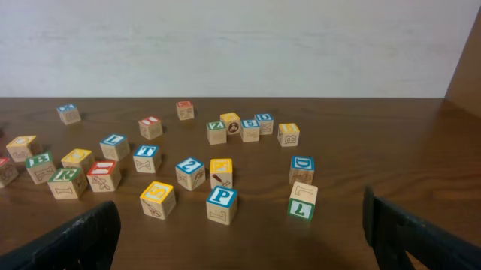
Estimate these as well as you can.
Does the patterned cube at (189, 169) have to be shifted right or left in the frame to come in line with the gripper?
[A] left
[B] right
B

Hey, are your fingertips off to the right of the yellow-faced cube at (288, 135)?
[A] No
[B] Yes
A

